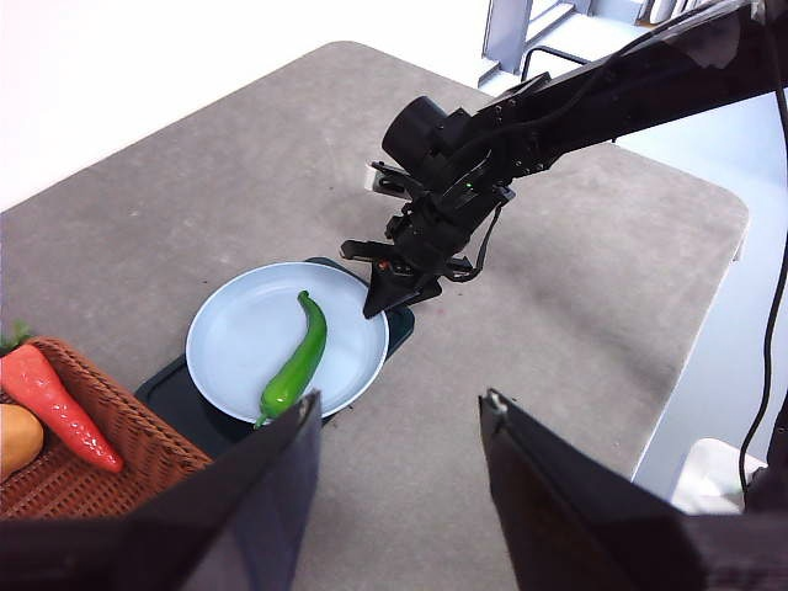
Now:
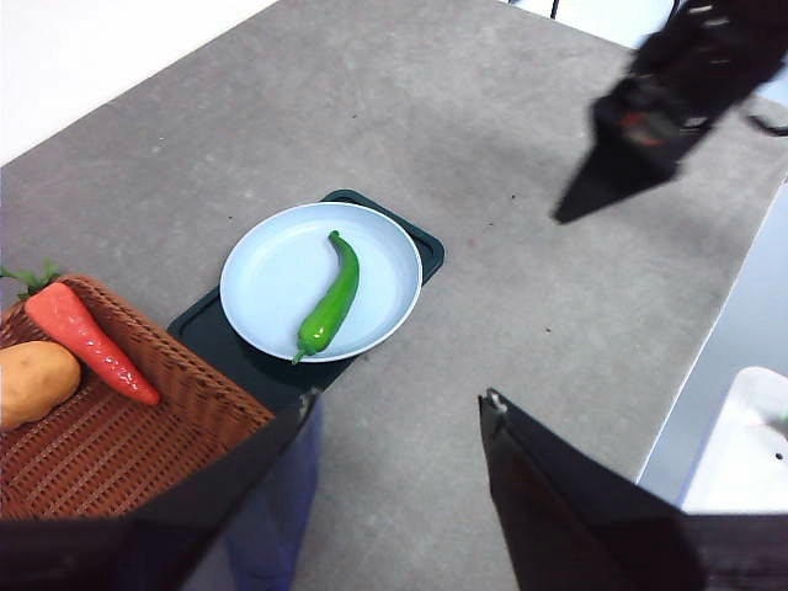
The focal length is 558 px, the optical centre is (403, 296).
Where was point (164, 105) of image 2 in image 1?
[145, 171]
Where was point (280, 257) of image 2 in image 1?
[253, 322]
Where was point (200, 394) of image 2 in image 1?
[165, 462]
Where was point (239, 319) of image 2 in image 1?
[204, 381]
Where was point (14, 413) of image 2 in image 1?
out of view
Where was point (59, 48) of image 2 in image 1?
[45, 114]
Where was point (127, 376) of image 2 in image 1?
[91, 441]
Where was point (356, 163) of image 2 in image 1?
[331, 232]
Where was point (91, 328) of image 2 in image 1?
[59, 391]
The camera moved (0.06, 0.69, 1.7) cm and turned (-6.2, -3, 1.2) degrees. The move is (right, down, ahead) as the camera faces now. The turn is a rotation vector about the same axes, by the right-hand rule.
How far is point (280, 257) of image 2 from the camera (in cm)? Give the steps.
In image 1: (253, 322)
Lens distortion: small
Corrected for the turn = (253, 322) rotated by (6.2, 3, -1.2) degrees = (284, 264)
Disparity in y = 264 - 257 = 7 px, too small to triangulate
Estimated depth ~ 60.4 cm
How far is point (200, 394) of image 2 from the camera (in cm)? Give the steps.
In image 1: (165, 462)
Lens distortion: small
Corrected for the turn = (165, 462) rotated by (6.2, 3, -1.2) degrees = (207, 400)
Disparity in x = 207 - 200 = 7 px, too small to triangulate
Estimated depth ~ 46.3 cm
